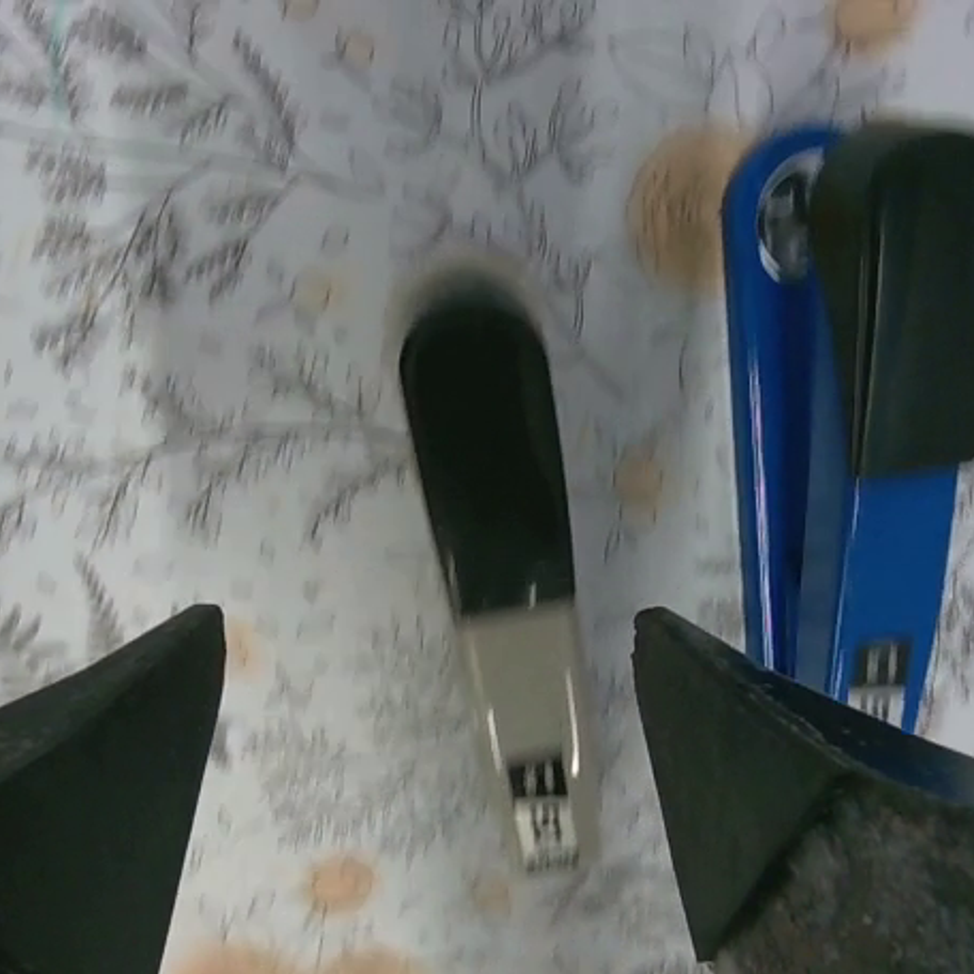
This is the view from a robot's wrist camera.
Compared to 5 cm, is the black-and-silver stapler at 496,526 wider? (Y/N)
Answer: N
Before I go further, how long is the black-and-silver stapler at 496,526? (Unit: cm)
Answer: 14.5
Measure the blue stapler at 851,406 to the black-and-silver stapler at 496,526, straight line. (Unit: cm)
Answer: 7.2
